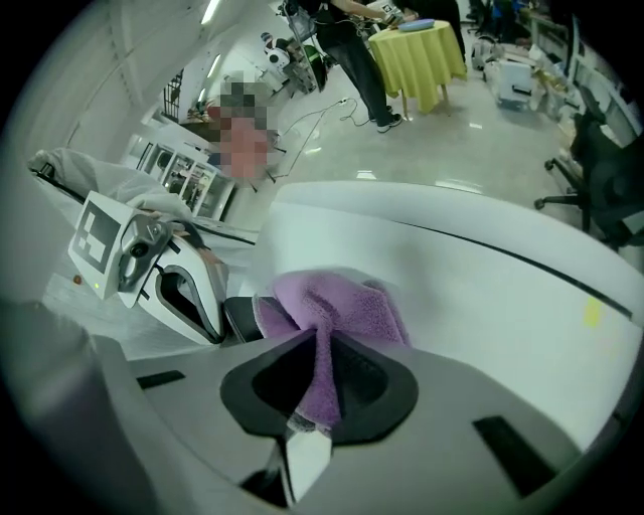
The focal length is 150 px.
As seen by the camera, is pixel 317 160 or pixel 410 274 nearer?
pixel 410 274

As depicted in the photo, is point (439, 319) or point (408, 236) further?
point (408, 236)

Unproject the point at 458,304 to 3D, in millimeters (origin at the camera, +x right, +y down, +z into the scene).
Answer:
(125, 44, 109)

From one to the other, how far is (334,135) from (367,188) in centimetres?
179.8

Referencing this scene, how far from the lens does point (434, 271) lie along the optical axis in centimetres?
12.9

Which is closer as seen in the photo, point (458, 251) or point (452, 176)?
point (458, 251)

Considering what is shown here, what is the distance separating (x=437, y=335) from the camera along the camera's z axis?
0.372 feet

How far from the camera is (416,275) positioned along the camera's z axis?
13.7 cm

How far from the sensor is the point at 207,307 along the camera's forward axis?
4.52 inches

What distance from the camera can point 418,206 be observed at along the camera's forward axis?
0.146 meters

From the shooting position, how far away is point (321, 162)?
4.715 feet

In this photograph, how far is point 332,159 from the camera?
1.369m

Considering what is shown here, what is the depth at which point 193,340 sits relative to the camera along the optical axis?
0.111m

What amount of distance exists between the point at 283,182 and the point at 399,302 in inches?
73.99

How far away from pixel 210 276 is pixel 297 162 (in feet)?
6.303

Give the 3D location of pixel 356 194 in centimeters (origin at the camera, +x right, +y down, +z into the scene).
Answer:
(4.5, -8.2, 19.3)

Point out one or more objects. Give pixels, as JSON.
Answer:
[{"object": "office chair", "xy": [605, 171]}, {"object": "yellow-covered table", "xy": [418, 45]}, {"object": "cloth", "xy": [343, 301]}]

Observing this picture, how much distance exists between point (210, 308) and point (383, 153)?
4.837 ft
